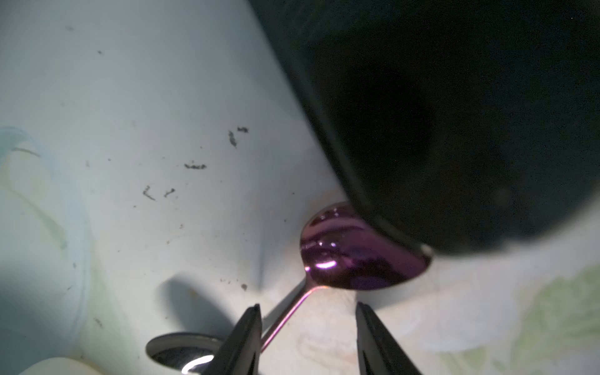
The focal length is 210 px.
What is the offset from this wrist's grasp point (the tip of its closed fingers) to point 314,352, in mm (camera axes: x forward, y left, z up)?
(15, -7, -28)

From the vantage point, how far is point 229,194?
0.306 feet

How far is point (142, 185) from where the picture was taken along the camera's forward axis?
0.10 m

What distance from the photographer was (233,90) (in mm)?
80

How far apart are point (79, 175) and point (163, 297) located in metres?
0.07

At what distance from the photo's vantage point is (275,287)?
10.3cm

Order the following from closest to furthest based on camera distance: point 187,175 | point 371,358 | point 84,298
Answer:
point 371,358, point 187,175, point 84,298

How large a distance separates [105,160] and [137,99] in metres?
0.04

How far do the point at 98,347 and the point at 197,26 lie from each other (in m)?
0.20

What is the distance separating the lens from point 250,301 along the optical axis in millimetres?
109

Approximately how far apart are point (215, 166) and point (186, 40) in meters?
0.04

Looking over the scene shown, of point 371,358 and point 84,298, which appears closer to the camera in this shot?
point 371,358

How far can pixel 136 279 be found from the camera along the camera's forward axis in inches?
4.74

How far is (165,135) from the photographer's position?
9.1 centimetres

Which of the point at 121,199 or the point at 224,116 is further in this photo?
the point at 121,199

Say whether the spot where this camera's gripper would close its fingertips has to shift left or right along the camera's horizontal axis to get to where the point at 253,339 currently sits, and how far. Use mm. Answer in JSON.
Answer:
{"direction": "left", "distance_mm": 19}

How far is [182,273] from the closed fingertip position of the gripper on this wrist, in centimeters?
6.7

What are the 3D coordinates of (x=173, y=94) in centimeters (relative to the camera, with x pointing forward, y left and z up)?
(8.5, 5.2, 3.7)

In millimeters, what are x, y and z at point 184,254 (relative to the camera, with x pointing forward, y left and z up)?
(108, 60, -30)

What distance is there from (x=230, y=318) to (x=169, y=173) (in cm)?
7.8

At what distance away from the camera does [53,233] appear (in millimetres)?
124

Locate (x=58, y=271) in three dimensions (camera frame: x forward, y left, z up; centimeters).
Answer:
(13.3, 15.4, -4.7)

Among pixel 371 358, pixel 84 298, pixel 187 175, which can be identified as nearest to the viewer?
pixel 371 358

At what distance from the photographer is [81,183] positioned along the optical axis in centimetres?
10.8

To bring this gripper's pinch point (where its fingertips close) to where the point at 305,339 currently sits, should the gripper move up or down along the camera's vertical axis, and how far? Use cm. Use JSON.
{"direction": "down", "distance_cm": 2.0}

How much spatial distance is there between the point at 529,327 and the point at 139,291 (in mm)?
190
